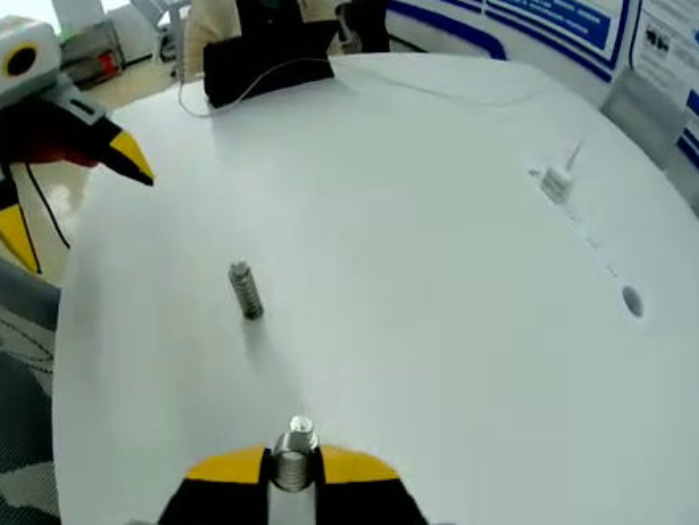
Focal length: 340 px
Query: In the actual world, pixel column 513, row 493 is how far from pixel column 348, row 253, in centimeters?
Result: about 24.0 cm
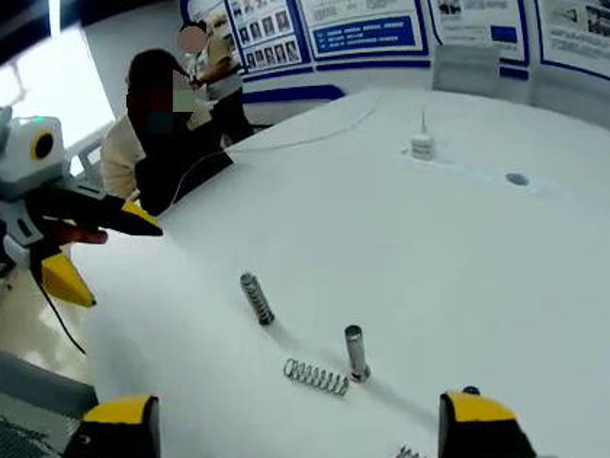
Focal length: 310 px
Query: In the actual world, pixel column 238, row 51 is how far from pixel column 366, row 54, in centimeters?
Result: about 184.7 cm
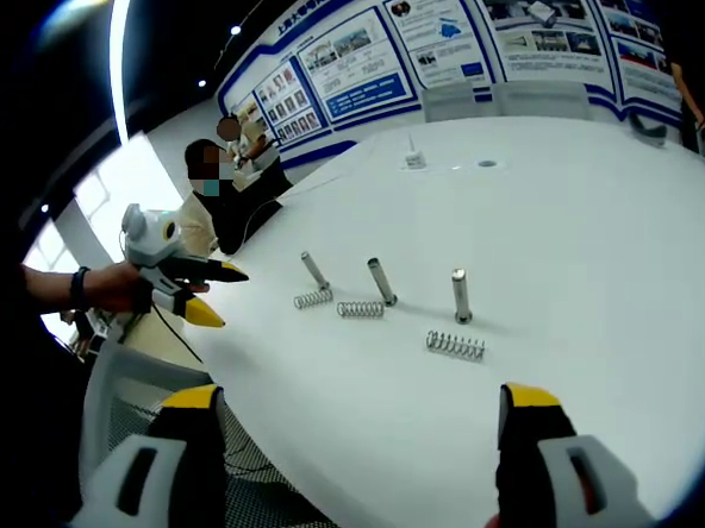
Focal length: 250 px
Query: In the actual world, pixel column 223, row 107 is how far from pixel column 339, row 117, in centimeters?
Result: about 281.1 cm
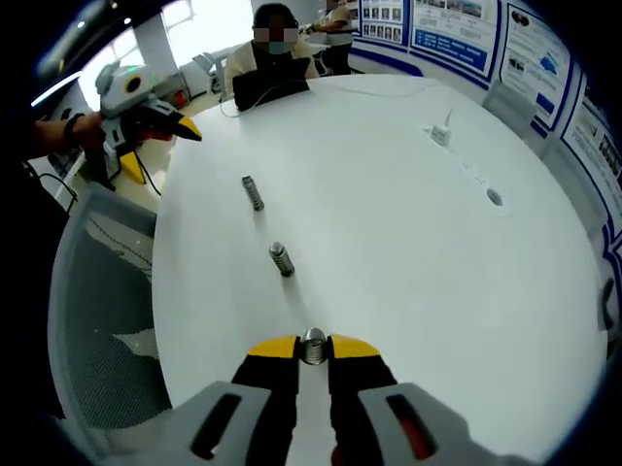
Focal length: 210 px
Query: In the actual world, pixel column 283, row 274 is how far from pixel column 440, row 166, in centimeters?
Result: about 32.8 cm
